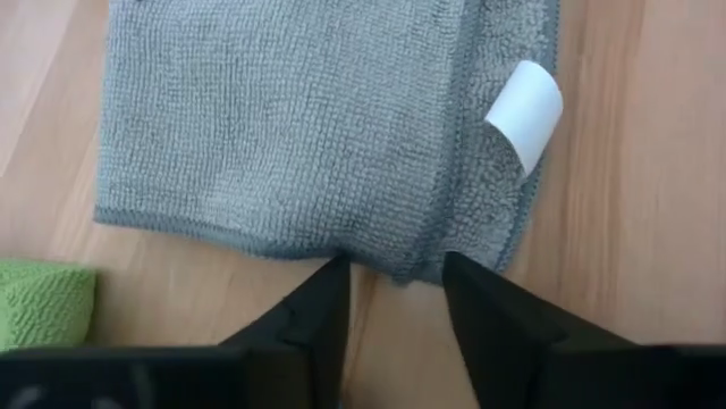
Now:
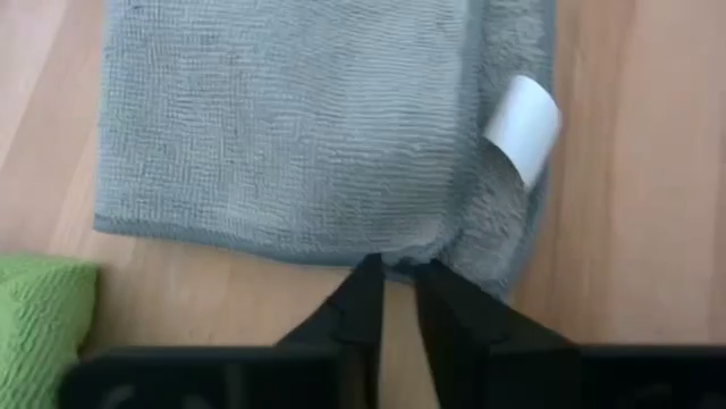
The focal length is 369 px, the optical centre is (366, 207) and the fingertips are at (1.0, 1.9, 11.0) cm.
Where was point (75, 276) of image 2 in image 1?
[73, 281]
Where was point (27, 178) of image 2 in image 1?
[28, 182]
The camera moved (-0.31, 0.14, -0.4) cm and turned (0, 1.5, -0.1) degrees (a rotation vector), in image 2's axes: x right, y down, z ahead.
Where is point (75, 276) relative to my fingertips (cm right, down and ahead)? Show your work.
Match in image 1: (73, 281)
Lens distortion: small
Corrected for the turn = (73, 281) rotated by (0, -1.5, 0.1) degrees = (57, 282)
Parallax in x = 57 - 75 = -18 px
Pixels from centre = 57 - 366 = -309 px
Depth = (focal length * move right - pixels from centre * move ahead) / parallax = (369 * (-0.31) - (-309) * (-0.4)) / (-18) = (-114.39 - 123.6) / (-18) = -237.99 / (-18) = 13.2 cm
Right of the camera: about -10.6 cm
Down from the camera: about 2.5 cm
Offset = (right, down, depth) - fingertips = (-10.6, 2.5, 13.2) - (1.0, 1.9, 11.0) = (-11.6, 0.6, 2.2) cm
Between the fingers? no
